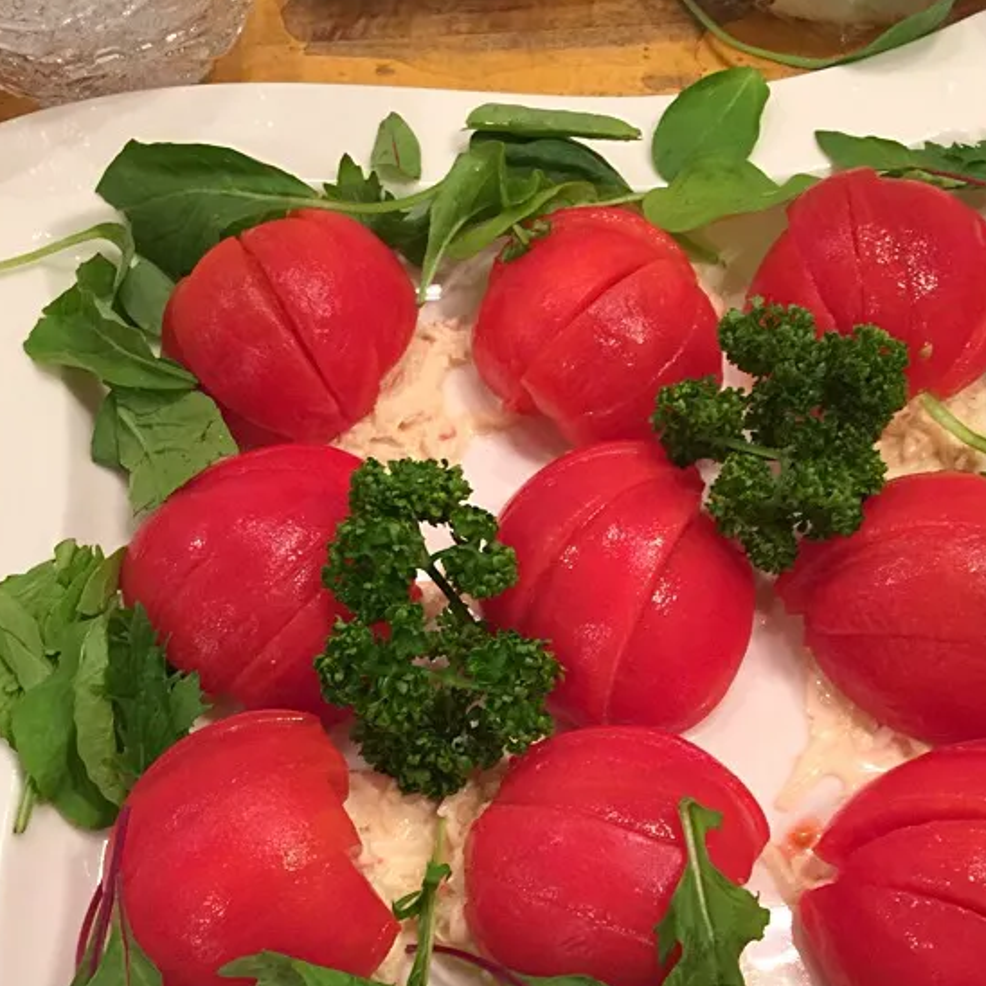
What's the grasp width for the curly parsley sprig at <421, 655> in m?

0.054 metres

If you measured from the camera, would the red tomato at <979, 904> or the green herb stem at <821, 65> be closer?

the red tomato

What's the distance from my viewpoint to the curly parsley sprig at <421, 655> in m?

0.460 metres

